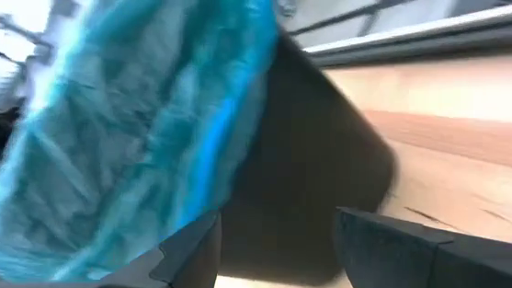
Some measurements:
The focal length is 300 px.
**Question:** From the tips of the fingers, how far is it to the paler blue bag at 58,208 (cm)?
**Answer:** 10.5 cm

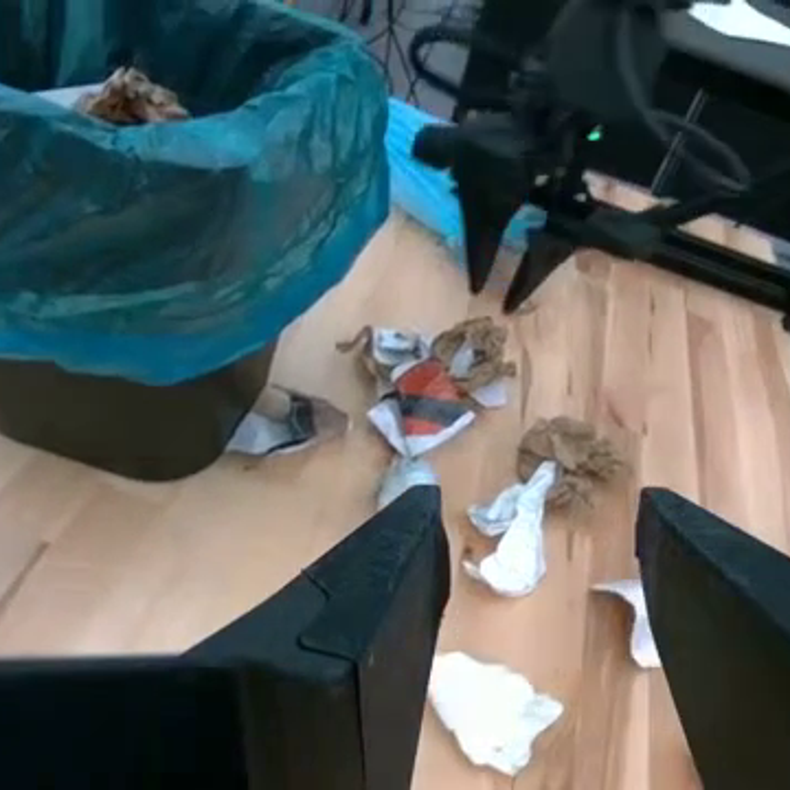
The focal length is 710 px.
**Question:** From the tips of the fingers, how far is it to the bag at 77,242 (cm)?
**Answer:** 24.7 cm

